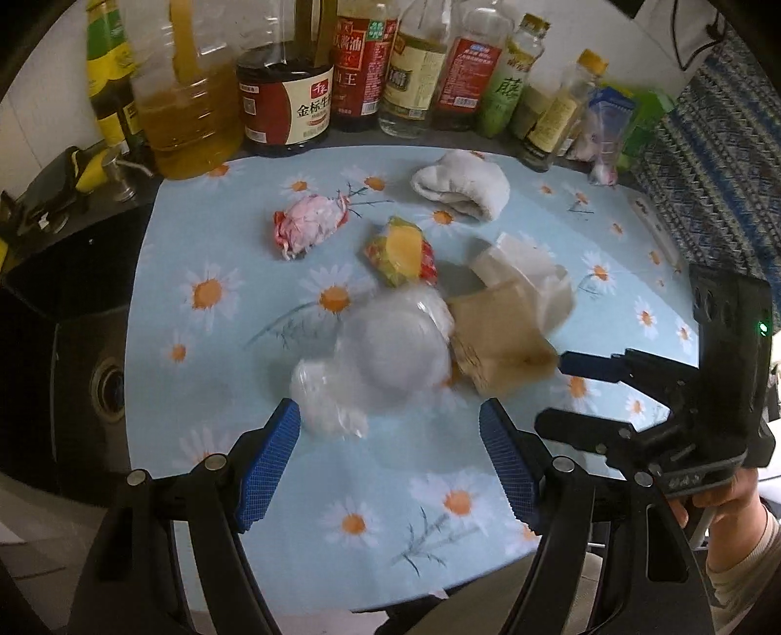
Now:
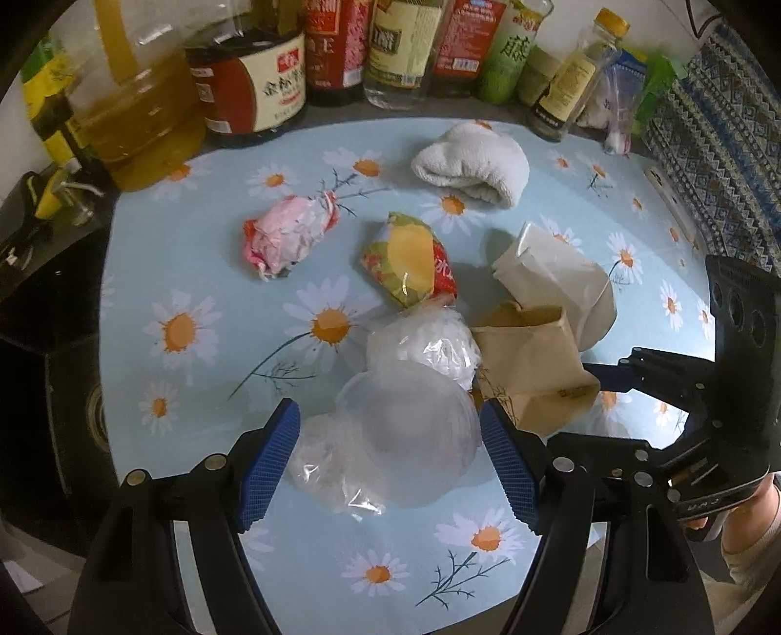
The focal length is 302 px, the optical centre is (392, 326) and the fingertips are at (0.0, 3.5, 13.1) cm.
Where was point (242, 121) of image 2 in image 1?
[276, 135]
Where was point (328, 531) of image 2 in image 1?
[308, 473]
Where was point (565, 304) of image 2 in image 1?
[527, 290]
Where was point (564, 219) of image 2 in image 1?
[541, 235]
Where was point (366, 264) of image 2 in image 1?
[368, 253]
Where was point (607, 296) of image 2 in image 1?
[567, 289]
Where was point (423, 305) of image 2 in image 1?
[409, 285]
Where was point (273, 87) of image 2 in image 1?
[305, 109]
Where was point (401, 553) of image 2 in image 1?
[377, 504]
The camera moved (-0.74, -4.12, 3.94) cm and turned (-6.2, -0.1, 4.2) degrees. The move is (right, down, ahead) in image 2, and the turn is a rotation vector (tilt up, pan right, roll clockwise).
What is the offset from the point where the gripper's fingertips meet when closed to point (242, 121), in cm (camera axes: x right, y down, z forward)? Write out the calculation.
Same point in image 1: (276, 135)
Lens distortion: too large to triangulate
Depth by eye ~ 18.2 cm
Right of the camera ~ -12.2 cm
Down from the camera ~ -16.7 cm
From the fingertips = (right, down, depth) - fingertips = (-12.2, -16.7, 18.2) - (0.0, 3.5, 13.1) = (-12.2, -20.2, 5.1) cm
Would the fingertips close on that exact spot? no
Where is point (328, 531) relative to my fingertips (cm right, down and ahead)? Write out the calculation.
Same point in image 1: (308, 473)
Lens distortion: too large to triangulate
Depth by eye ~ 14.7 cm
Right of the camera ~ -3.8 cm
Down from the camera ~ 12.2 cm
From the fingertips = (right, down, depth) - fingertips = (-3.8, 12.2, 14.7) - (0.0, 3.5, 13.1) = (-3.8, 8.7, 1.6) cm
Would the fingertips close on that exact spot? no
